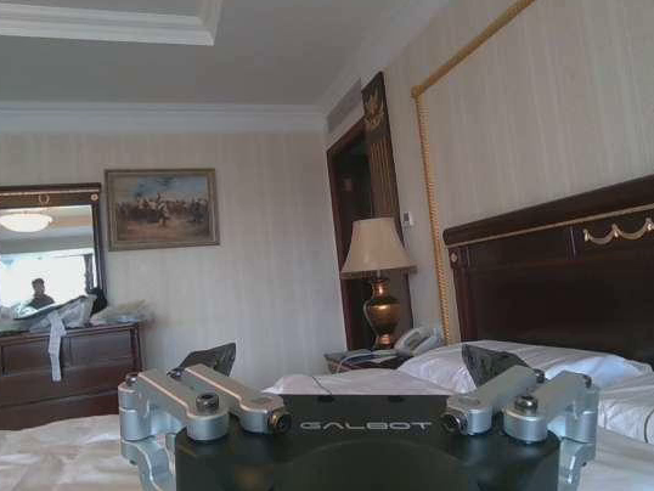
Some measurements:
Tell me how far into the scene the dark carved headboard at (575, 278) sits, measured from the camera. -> 161.1 centimetres
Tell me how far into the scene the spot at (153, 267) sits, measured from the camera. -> 355.3 centimetres
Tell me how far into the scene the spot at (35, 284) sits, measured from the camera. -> 325.6 centimetres
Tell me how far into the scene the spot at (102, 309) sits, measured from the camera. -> 330.5 centimetres
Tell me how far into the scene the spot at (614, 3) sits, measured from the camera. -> 144.4 centimetres
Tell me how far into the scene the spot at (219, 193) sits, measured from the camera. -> 377.1 centimetres
